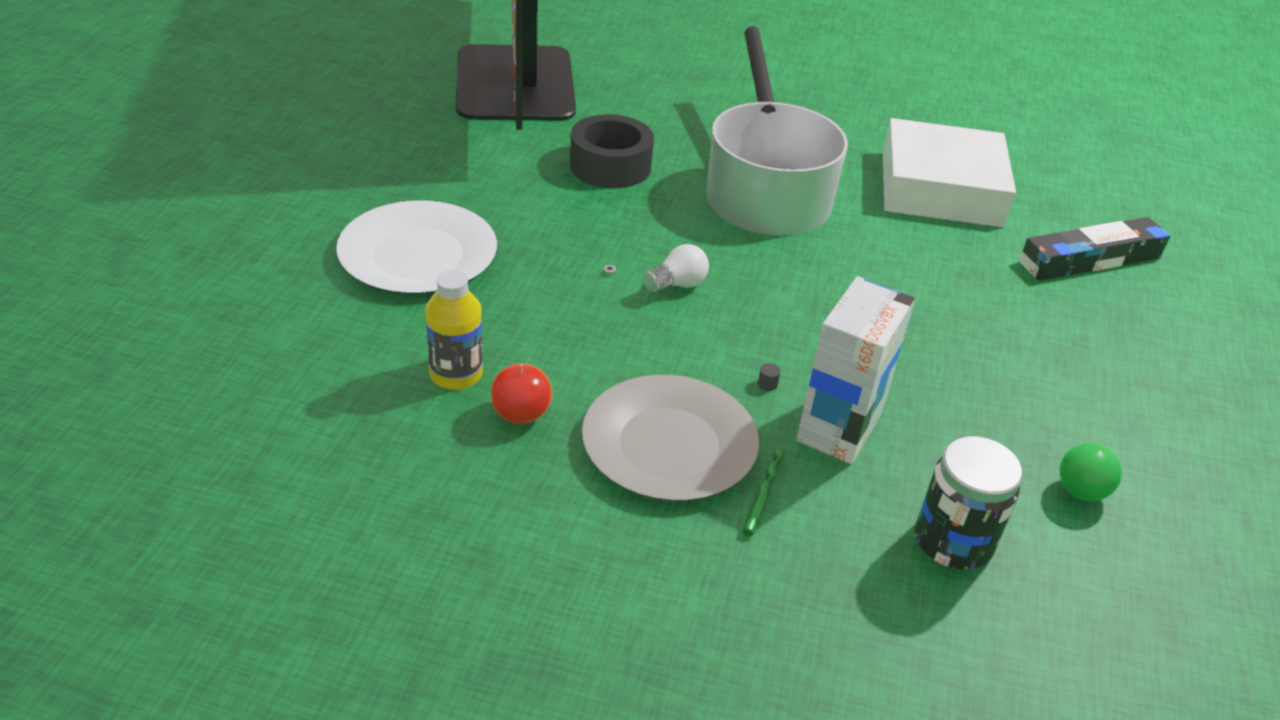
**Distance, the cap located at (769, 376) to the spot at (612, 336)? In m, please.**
0.18

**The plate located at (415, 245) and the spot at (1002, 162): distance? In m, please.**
0.77

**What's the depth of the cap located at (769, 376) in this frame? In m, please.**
1.20

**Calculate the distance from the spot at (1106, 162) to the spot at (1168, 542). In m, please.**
0.73

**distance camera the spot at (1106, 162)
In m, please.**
1.64

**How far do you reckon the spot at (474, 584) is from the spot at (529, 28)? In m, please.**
0.90

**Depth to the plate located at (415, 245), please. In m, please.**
1.36

